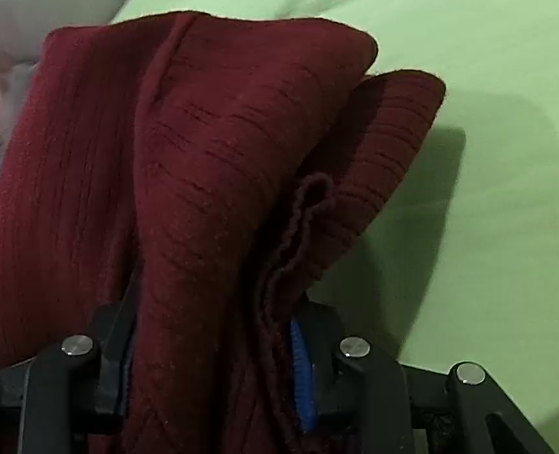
closest to cam between the spot at pixel x=368, y=315 and the spot at pixel x=253, y=72? Use a full sentence.
Weighing the spot at pixel x=368, y=315 against the spot at pixel x=253, y=72 for camera distance, the nearer is the spot at pixel x=253, y=72.
As seen in the photo, which lies farther from the camera: the spot at pixel x=264, y=135 or the spot at pixel x=48, y=391? Use a full sentence.
Of the spot at pixel x=264, y=135 and the spot at pixel x=48, y=391, the more remote from the camera is the spot at pixel x=264, y=135.
How far is the spot at pixel x=472, y=167 from me, looking through this camera? No need to be exact. Use a full sentence.
The distance from the camera to the spot at pixel x=472, y=167 is 0.15m.
